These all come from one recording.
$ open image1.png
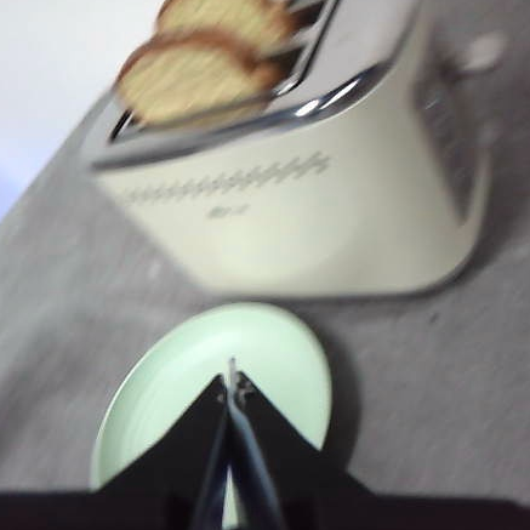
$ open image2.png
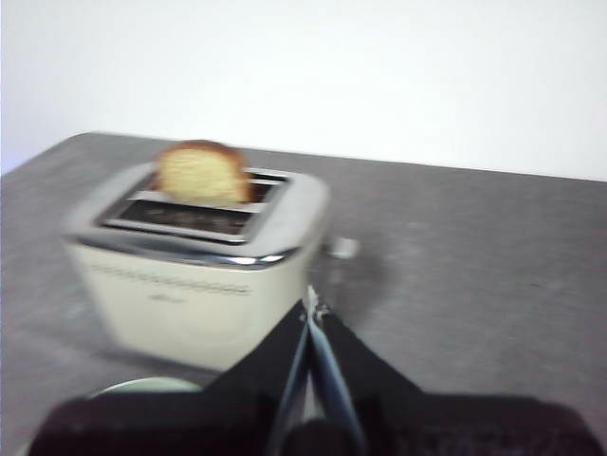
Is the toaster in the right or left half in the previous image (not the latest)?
Right.
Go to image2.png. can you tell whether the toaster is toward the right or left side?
Left.
